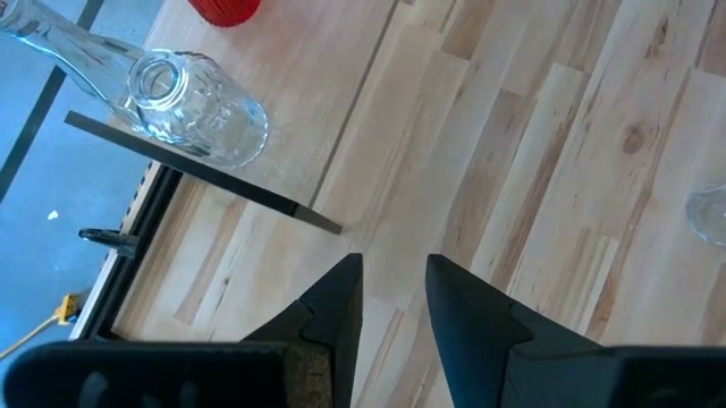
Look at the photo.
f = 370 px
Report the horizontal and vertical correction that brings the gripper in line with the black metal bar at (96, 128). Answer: left by 0.214 m and up by 0.017 m
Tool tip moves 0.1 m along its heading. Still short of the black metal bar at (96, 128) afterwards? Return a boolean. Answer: true
